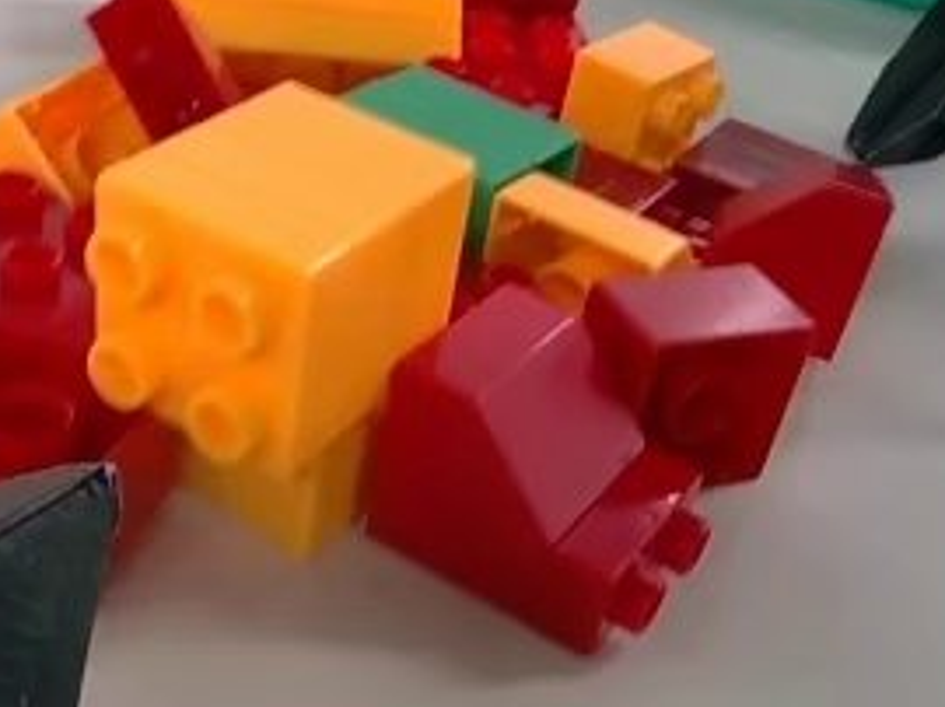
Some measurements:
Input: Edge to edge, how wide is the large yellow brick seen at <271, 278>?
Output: approx. 4.6 centimeters
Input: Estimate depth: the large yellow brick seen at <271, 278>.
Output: approx. 16.4 centimeters
